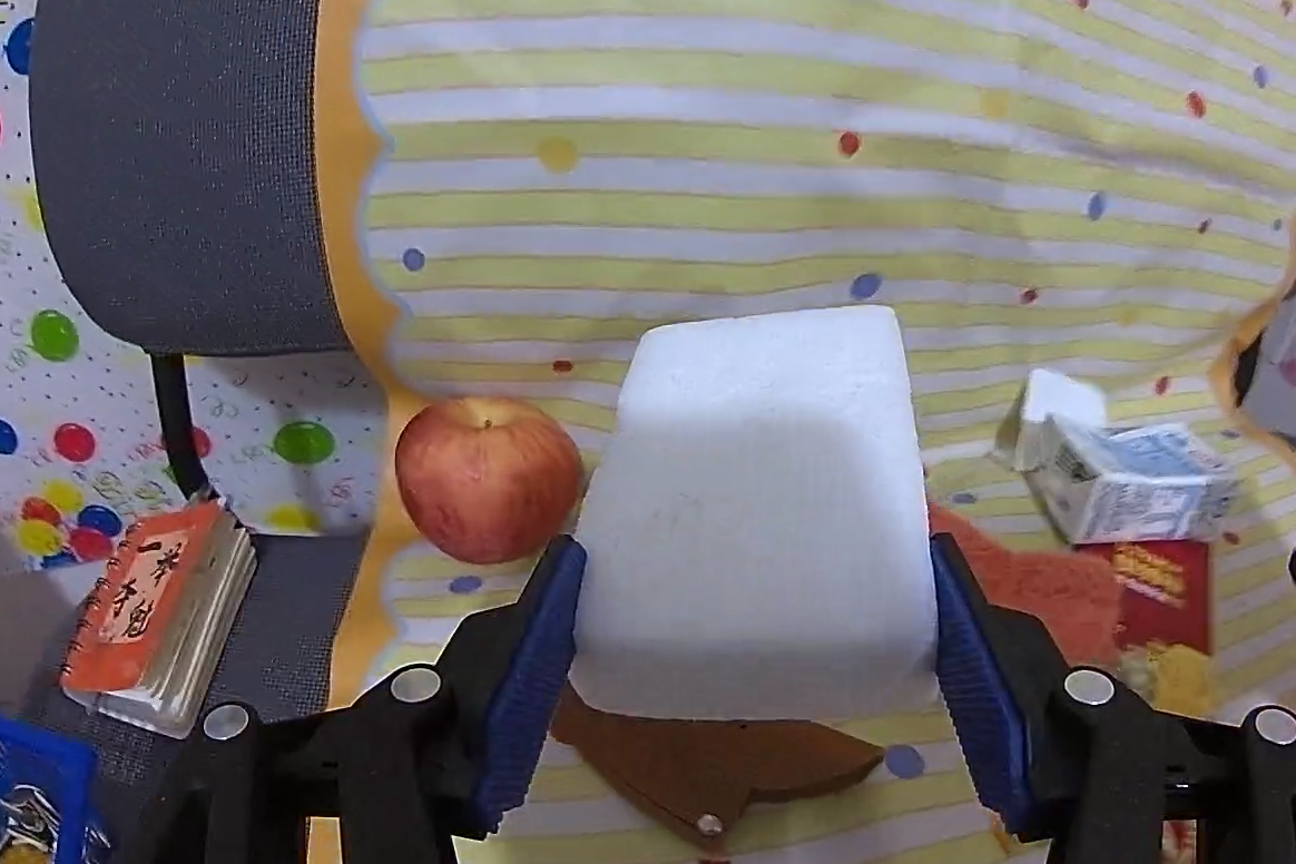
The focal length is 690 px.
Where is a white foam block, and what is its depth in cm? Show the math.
Pixel: (752, 527)
Edges: (581, 517), (926, 511)
Apparent span = √((926 - 581)² + (517 - 511)²) = 345 px
Physical span ≈ 6.3 cm
Depth = focal length × physical span / apparent span = 690 × 6.3 / 345 = 12.6 cm
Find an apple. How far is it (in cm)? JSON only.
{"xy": [486, 472], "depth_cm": 25.8}
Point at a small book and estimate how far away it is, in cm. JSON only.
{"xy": [207, 557], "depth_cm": 21.6}
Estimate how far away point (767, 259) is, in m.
0.276
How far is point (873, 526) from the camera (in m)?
0.114
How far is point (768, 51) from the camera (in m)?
0.236
